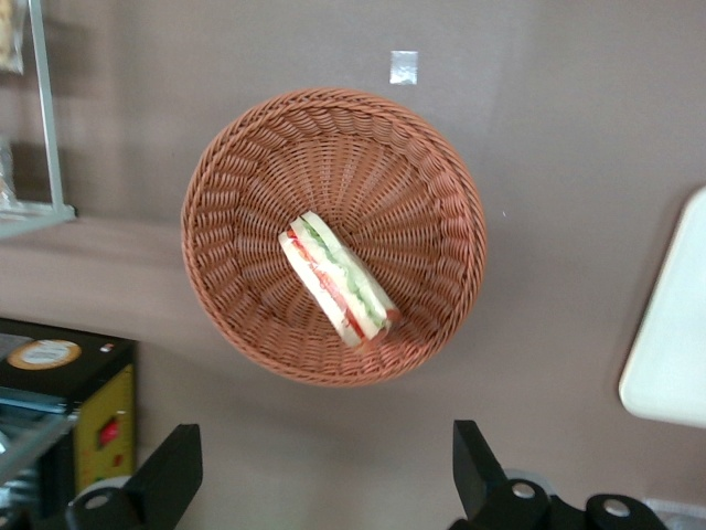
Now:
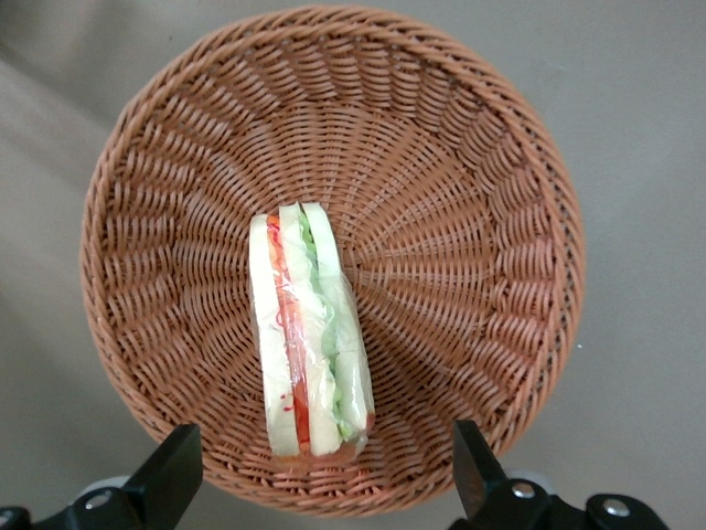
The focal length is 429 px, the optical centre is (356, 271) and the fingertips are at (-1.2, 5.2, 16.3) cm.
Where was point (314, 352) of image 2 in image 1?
[346, 293]
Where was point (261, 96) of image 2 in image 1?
[275, 140]
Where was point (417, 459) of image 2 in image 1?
[434, 323]
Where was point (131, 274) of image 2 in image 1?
[213, 261]
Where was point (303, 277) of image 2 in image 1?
[323, 258]
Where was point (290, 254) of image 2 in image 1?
[310, 248]
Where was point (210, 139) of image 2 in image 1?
[246, 171]
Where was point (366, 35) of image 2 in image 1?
[335, 106]
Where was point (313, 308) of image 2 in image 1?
[336, 272]
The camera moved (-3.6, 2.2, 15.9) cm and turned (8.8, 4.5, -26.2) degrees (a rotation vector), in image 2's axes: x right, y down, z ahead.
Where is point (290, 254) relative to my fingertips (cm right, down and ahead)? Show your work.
In image 1: (310, 248)
Lens distortion: small
Without the rotation = (310, 248) rotated by (-8.8, -4.5, 26.2) degrees = (277, 286)
Disparity in y = 286 − 254 = 32 px
Pixels from centre = 286 − 271 = 15 px
Depth = (focal length × move down − pixels from centre × move ahead) / disparity = (429 × 2.2 − 15 × 15.9) / 32 = (943.8 − 238.5) / 32 = 705.3 / 32 = 22.0 cm
Right of the camera = (x − centre x) × depth / focal length = (290 − 356) × 22.0 / 429 = -3.4 cm
Down from the camera = (y − centre y) × depth / focal length = (254 − 271) × 22.0 / 429 = -0.9 cm
From the fingertips = (right, down, depth) − fingertips = (-3.4, -0.9, 22.0) − (-1.2, 5.2, 16.3) = (-2.2, -6.1, 5.7) cm
Between the fingers? no
